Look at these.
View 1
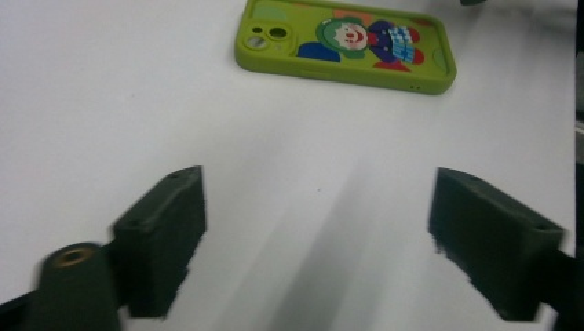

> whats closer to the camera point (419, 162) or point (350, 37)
point (419, 162)
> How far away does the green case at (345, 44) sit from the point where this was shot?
20.7 cm
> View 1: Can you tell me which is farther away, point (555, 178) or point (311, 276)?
point (555, 178)
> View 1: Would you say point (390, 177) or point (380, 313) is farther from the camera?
point (390, 177)
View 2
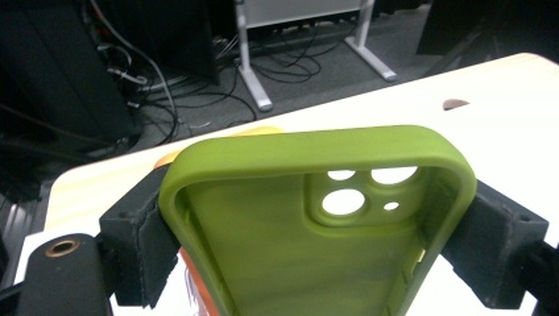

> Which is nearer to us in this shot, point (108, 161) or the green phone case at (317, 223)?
the green phone case at (317, 223)
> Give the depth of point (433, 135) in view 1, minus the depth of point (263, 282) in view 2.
8.3 cm
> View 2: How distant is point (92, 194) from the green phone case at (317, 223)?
33.6 cm
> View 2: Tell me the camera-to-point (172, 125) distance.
134.8 cm
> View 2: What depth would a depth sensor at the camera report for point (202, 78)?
140.6 cm
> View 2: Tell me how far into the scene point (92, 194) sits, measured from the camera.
33.1 cm
